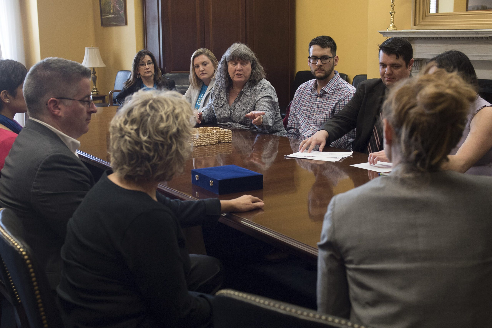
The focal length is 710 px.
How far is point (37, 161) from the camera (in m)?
2.540
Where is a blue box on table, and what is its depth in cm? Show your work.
Position in the image: (227, 179)
Opposite edges: (191, 177), (263, 181)
Span in the image = √((263 - 191)² + (181 - 177)²) = 72 px
True span ≈ 28.5 cm
Distance from the camera = focal length × true span / span in the image = 710 × 28.5 / 72 = 281.0 cm
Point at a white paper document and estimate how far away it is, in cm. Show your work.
Position in the image: (321, 155)
Opposite edges: (285, 155), (351, 154)
Span in the image = √((351 - 285)² + (155 - 154)²) = 66 px
True span ≈ 32.1 cm
Distance from the camera = focal length × true span / span in the image = 710 × 32.1 / 66 = 345.3 cm
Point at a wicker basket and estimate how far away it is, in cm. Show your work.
Position in the image: (211, 135)
Opposite edges: (191, 138), (232, 134)
Span in the image = √((232 - 191)² + (138 - 134)²) = 41 px
True span ≈ 22.0 cm
Distance from the camera = focal length × true span / span in the image = 710 × 22.0 / 41 = 381.0 cm
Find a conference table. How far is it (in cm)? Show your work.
Position in the image: (279, 190)
Opposite edges: (80, 138), (373, 177)
Span in the image = √((373 - 80)² + (177 - 138)²) = 296 px
True span ≈ 124.0 cm
Distance from the camera = focal length × true span / span in the image = 710 × 124.0 / 296 = 297.4 cm
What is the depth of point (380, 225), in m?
1.972
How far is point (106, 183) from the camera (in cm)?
229.7
